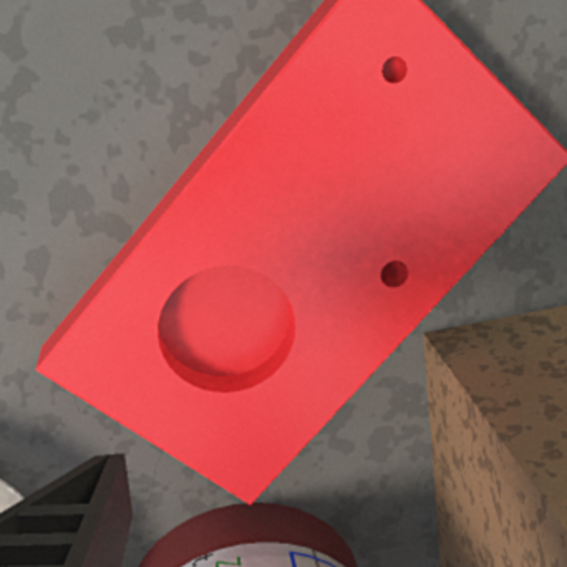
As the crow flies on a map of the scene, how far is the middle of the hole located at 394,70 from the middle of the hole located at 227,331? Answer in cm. around 6 centimeters
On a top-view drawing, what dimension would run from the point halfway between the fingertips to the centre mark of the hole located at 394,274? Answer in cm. around 2 centimeters
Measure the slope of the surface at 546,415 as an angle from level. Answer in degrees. around 90 deg
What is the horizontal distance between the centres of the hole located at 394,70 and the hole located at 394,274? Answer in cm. around 4 centimeters
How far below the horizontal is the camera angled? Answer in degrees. around 68 deg
